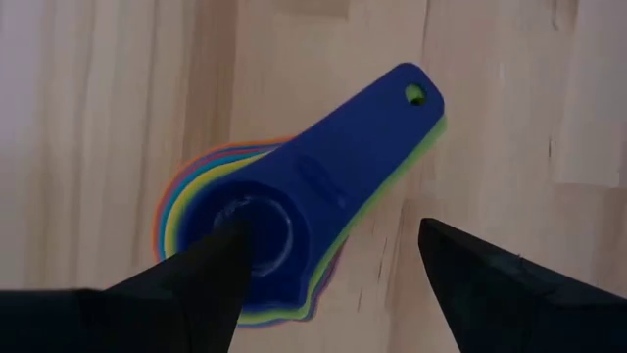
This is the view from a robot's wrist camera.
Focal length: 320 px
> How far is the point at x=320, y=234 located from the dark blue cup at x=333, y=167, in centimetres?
Approx. 2.7 cm.
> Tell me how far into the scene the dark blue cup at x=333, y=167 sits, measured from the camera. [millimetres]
Approx. 123 mm.
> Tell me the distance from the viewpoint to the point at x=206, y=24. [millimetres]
Approx. 190 mm.
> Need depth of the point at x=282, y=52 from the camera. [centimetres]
Approx. 19.1 cm.
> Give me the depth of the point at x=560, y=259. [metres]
Approx. 0.197 m.
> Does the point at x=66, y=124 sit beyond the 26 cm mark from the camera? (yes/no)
No.
